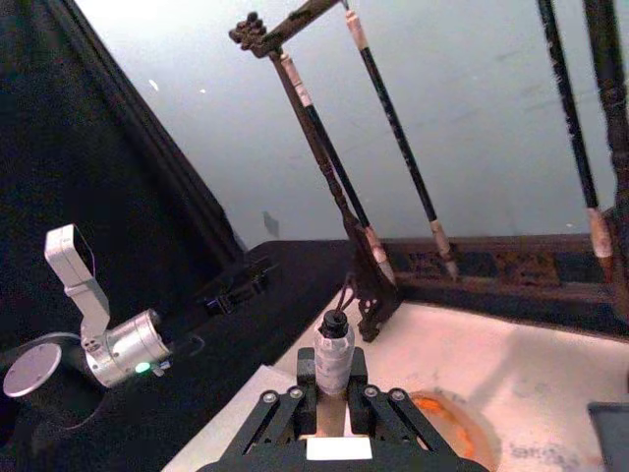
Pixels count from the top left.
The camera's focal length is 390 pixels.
The distance between the lens and the point at [374, 404] is 12.9 centimeters.
Checking the point at [485, 80] against the point at [340, 240], the one with less depth is the point at [485, 80].
The depth of the point at [498, 291] is 35.2 centimeters.
The distance from the camera to the point at [612, 245] is 25.5 centimeters.
Relative to the camera, the point at [321, 230] sits at a depth of 79.4 centimeters.
The image puts the point at [85, 148] at a depth of 89.3 centimeters.
The straight-line distance between the point at [612, 245] and the point at [498, 291] is 11.0 centimeters.
